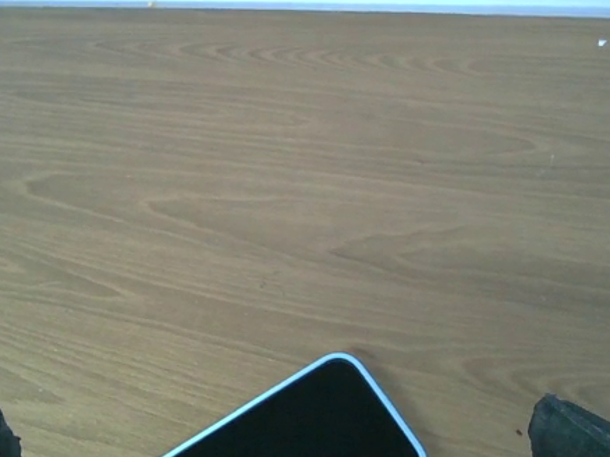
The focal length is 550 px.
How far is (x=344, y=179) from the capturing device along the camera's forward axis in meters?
0.36

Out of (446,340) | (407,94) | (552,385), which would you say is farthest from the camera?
(407,94)

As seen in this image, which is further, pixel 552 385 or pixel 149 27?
pixel 149 27

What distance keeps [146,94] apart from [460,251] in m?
0.28

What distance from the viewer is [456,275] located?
1.012ft

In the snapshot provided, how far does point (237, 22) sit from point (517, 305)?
34.4 centimetres

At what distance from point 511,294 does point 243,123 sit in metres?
0.22

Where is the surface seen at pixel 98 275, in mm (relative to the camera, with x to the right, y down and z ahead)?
(-134, 30, 344)

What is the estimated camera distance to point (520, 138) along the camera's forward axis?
36.1 cm

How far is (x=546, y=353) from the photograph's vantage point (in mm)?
276

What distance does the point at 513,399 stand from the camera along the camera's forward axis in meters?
0.26

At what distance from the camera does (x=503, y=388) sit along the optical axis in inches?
10.55

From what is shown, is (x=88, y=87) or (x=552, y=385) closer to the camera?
(x=552, y=385)

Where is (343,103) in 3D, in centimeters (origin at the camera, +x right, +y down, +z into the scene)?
(2.8, -9.1, 40.5)

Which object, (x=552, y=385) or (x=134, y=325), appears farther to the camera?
(x=134, y=325)

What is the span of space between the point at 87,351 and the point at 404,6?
0.38 m

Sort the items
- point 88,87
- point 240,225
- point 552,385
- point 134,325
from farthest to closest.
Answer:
1. point 88,87
2. point 240,225
3. point 134,325
4. point 552,385

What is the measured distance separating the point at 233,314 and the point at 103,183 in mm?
157

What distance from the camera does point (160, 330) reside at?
0.31 metres

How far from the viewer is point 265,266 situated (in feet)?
1.08

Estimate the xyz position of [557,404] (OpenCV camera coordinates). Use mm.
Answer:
(41, 29, 90)

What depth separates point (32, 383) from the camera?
1.000ft
